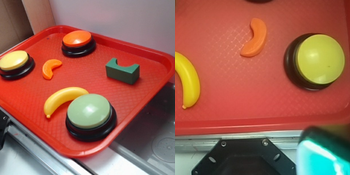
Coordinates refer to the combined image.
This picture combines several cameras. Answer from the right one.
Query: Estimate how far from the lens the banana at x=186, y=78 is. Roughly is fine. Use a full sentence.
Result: From the viewpoint of this photo, the banana at x=186, y=78 is 26cm away.
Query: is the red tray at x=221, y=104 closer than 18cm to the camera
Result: no
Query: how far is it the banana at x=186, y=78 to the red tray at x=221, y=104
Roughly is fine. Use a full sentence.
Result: The banana at x=186, y=78 and the red tray at x=221, y=104 are 7cm apart.
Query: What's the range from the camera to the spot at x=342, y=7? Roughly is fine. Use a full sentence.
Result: The spot at x=342, y=7 has a depth from the camera of 34cm.
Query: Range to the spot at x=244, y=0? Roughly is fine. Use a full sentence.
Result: The estimated depth of the spot at x=244, y=0 from the camera is 30cm.
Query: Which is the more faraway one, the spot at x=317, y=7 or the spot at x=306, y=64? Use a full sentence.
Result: Ranking the spot at x=317, y=7 and the spot at x=306, y=64 by depth, the farther comes out as the spot at x=317, y=7.
